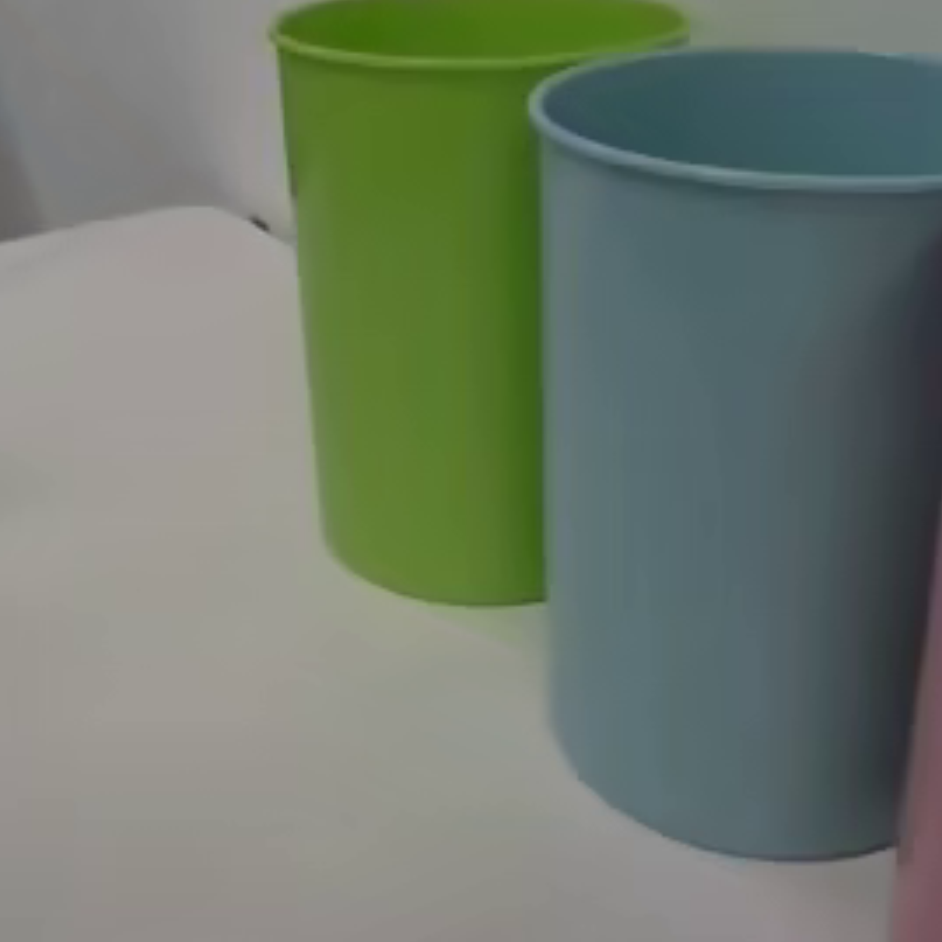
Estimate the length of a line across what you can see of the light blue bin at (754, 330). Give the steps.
True size ≈ 26.5 cm
Opposite edges: (815, 54), (815, 856)
Apparent size = 856 − 54 = 802 px
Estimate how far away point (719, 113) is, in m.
0.47
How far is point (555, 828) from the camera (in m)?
0.45
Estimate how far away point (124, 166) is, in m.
1.25
